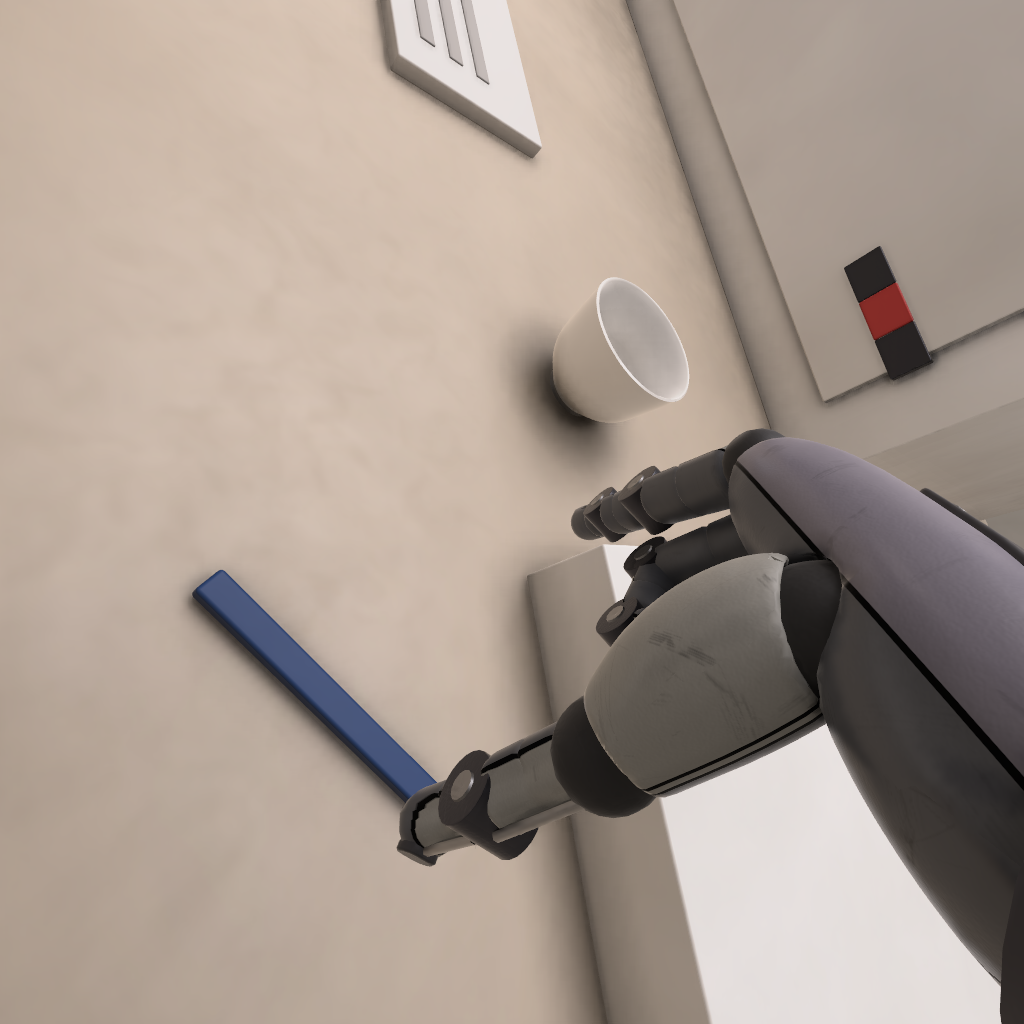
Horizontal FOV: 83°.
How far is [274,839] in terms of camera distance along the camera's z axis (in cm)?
23.9

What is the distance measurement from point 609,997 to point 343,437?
335 mm

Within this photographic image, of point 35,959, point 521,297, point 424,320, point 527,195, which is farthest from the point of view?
point 527,195

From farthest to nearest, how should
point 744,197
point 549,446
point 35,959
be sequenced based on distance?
1. point 744,197
2. point 549,446
3. point 35,959

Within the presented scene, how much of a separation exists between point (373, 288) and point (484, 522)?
6.77 inches

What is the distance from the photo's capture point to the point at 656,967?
285 mm

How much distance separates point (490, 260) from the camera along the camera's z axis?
475mm

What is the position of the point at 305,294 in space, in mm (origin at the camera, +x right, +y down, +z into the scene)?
(-124, -130, 345)

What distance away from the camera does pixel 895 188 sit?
63.4 cm

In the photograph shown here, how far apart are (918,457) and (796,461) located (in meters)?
0.726

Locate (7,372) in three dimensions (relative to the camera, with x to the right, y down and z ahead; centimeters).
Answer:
(-20.7, -5.7, 23.6)

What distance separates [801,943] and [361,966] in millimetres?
242

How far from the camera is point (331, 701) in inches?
10.36

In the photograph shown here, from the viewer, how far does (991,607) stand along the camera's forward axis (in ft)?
0.191

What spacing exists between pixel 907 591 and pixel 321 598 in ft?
0.870

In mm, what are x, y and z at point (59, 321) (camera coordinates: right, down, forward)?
(-200, -84, 255)

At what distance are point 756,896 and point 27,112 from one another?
21.35 inches

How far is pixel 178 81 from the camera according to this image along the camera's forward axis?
0.339 metres

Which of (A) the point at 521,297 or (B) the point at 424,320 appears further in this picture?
(A) the point at 521,297

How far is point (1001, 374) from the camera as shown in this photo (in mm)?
559

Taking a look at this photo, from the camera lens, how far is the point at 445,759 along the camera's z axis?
299mm

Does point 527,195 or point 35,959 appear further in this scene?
point 527,195

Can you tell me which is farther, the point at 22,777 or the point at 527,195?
the point at 527,195
